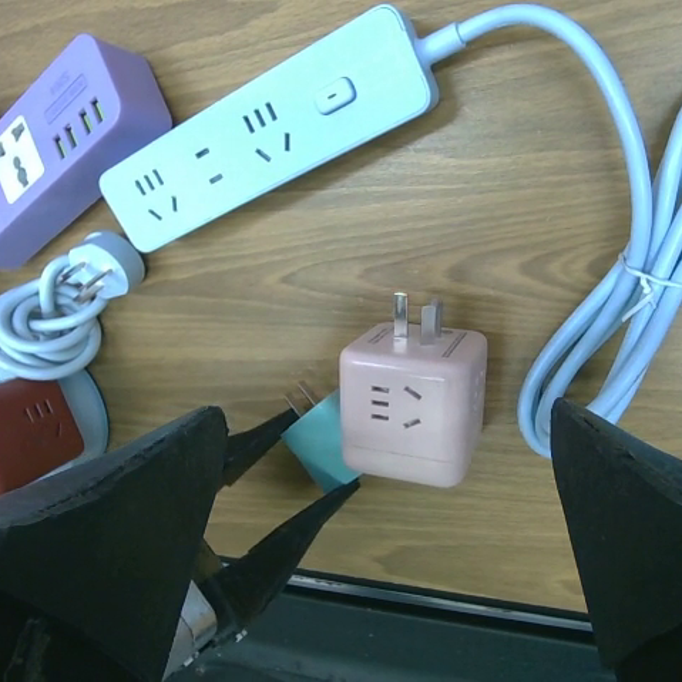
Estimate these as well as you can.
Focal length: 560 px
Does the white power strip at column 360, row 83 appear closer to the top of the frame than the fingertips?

Yes.

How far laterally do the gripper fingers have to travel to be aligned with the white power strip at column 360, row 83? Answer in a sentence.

The horizontal offset in the image from the tool tip to the white power strip at column 360, row 83 is 1.2 cm left.

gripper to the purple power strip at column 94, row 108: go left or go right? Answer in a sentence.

To grasp the purple power strip at column 94, row 108, the jaws have to slide left.

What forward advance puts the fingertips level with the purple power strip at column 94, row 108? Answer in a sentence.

The remaining forward travel before the fingers are even with the purple power strip at column 94, row 108 is 17.5 cm.

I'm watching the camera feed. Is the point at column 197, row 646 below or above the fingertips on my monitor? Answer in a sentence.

In the photo, the point at column 197, row 646 is below the fingertips.

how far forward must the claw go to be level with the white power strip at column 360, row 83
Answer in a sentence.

Projected onto the approach axis, the distance from the fingertips to the white power strip at column 360, row 83 comes to 14.9 cm.

